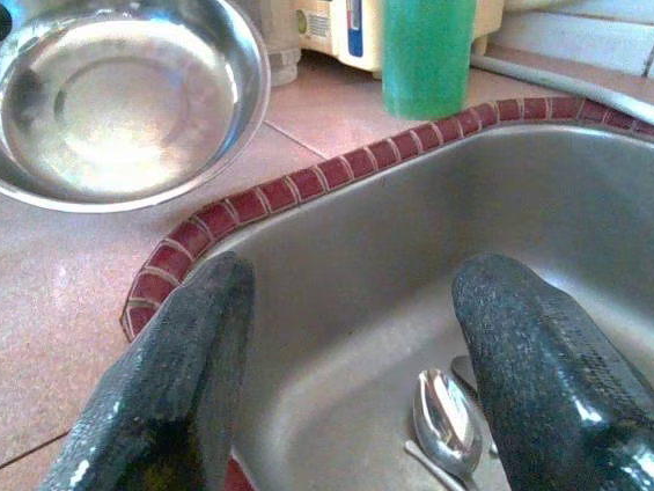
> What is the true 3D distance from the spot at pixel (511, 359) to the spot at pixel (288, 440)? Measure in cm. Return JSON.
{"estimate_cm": 25.3}
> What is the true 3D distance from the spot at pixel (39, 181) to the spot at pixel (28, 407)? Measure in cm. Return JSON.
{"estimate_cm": 11.6}
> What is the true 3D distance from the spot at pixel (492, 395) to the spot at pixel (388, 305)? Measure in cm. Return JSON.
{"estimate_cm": 26.6}
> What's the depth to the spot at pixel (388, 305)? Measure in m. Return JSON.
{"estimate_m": 0.346}
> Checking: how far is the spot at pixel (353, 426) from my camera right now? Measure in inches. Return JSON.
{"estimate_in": 12.1}
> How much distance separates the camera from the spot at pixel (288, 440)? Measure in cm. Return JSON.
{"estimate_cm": 29.8}
